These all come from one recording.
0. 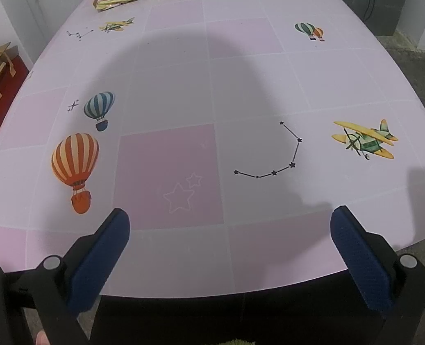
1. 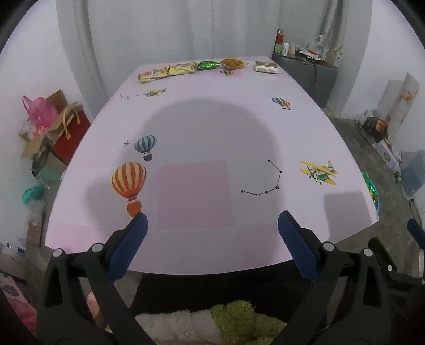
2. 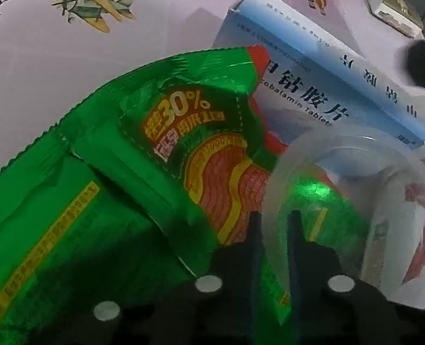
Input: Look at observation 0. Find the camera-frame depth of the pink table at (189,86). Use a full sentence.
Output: The image puts the pink table at (189,86) at a depth of 25.9 centimeters.
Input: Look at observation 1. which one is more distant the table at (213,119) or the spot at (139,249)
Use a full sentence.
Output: Comparing the table at (213,119) with the spot at (139,249), the object at greater depth is the table at (213,119).
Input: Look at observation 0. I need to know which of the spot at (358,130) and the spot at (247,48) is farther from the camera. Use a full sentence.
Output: Between the spot at (358,130) and the spot at (247,48), the more distant from the lens is the spot at (247,48).
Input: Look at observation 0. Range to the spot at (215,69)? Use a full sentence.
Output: Looking through the camera, the spot at (215,69) is about 26.8 centimeters away.
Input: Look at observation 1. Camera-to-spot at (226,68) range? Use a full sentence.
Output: The camera is separated from the spot at (226,68) by 46.3 centimeters.
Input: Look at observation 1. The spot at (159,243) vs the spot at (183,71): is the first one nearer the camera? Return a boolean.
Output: true
